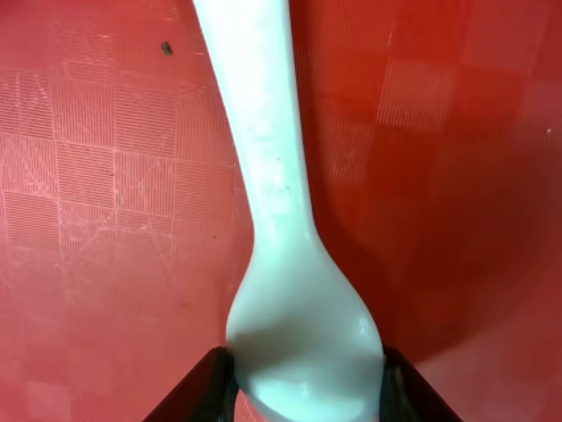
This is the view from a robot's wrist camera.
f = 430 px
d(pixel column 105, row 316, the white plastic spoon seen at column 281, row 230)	1.9 inches
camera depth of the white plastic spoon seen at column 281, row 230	3.3 inches
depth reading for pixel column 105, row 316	4.0 inches
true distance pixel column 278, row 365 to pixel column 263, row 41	2.5 inches
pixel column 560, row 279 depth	3.3 inches
